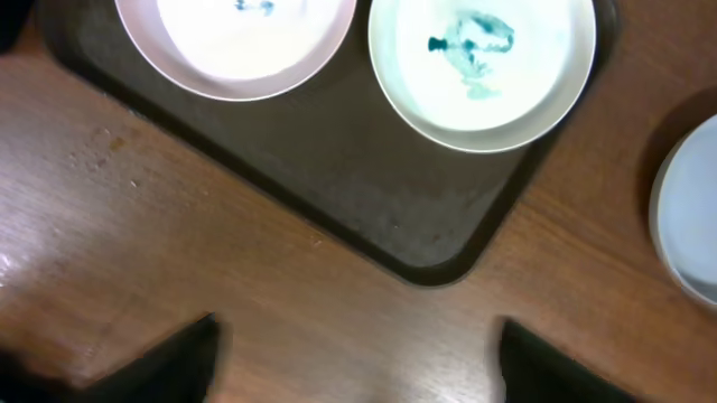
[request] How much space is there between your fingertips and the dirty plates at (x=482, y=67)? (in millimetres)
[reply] 286 mm.
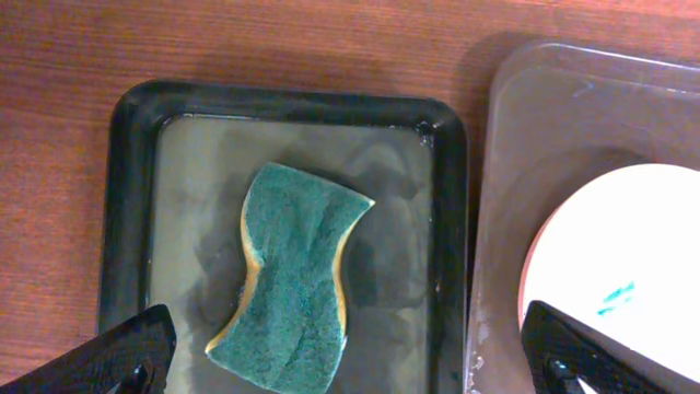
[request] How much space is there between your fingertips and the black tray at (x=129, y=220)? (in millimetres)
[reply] 158 mm.
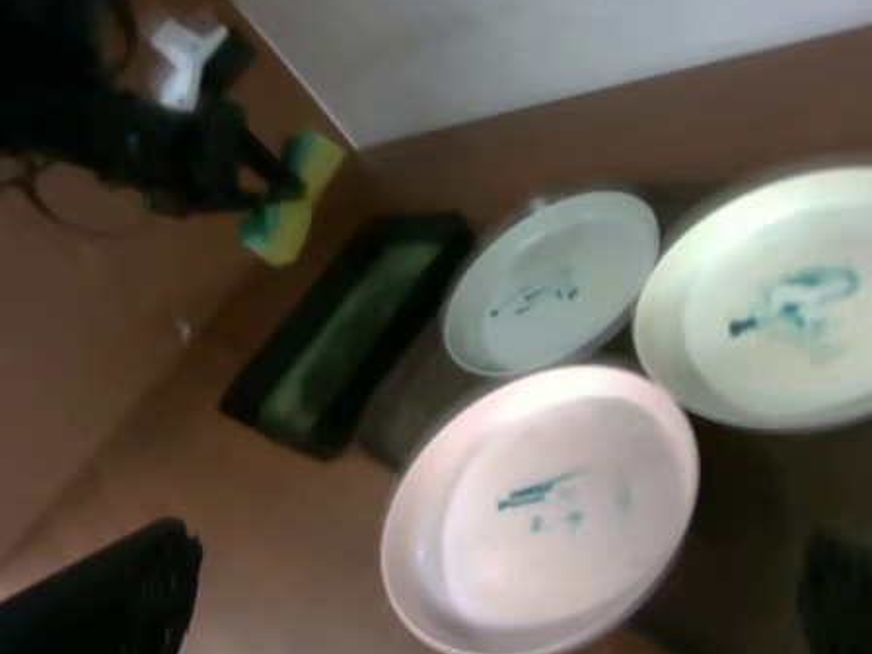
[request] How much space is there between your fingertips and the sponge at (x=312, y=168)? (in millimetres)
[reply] 429 mm.
